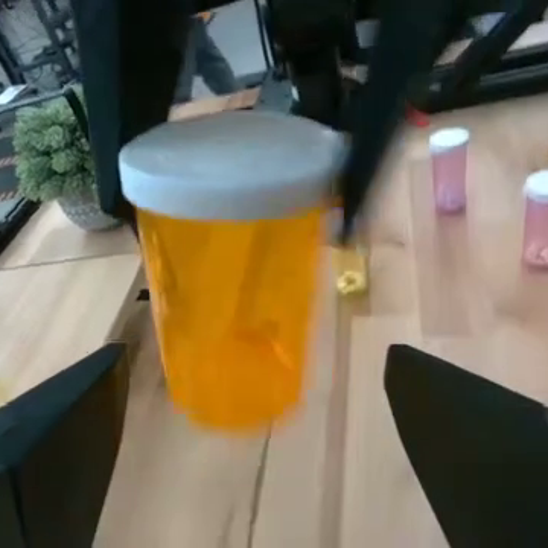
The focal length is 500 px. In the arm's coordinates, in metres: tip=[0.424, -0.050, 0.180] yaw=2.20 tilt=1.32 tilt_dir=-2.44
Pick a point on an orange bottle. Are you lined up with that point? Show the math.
Orange bottle: pixel (241, 274)
Going straight down, the gripper lands at: (260, 364)
Offset right in the picture ≈ 0.001 m
Offset up in the picture ≈ -0.005 m (measured in the arm's xy plane; from this camera angle, the point appears above the landing spot)
Picture right, in the arm's axes = (cos(yaw), sin(yaw)) = (cos(2.20), sin(2.20)) = (-0.589, 0.808)
Picture up, in the arm's axes = (-sin(yaw), cos(yaw)) = (-0.808, -0.589)
Move = offset right × picture right + offset up × picture up = 0.001 × (-0.589, 0.808) + (-0.005) × (-0.808, -0.589) = (0.003, 0.004) m
New position = tip + move = (0.424, -0.050) + (0.003, 0.004) = (0.427, -0.046) m
Length of the move = √(0.003² + 0.004²) = 0.005 m
Lined up (within 0.02 m)? 0.005 < 0.02, so yes
